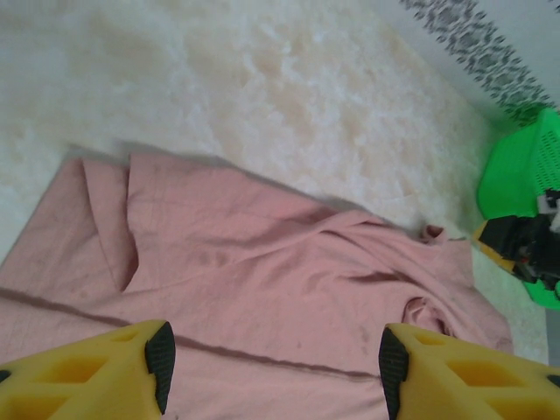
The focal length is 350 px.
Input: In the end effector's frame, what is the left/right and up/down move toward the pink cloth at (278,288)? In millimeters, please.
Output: 2 mm right, 134 mm down.
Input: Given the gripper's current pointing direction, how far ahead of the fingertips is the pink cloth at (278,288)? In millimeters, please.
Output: 192 mm.
